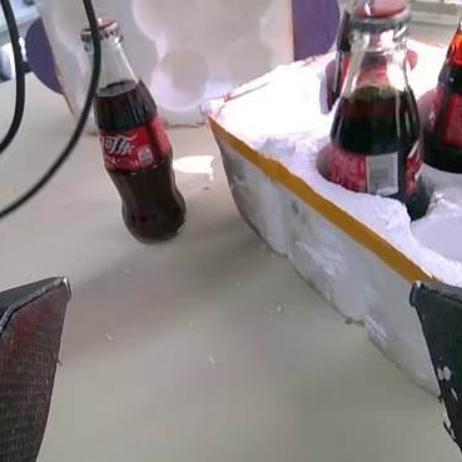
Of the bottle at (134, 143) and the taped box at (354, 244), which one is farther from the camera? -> bottle
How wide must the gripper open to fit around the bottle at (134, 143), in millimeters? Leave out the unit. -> 50
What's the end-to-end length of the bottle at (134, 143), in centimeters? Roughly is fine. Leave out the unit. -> 16
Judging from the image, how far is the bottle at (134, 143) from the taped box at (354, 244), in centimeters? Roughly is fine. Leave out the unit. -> 18
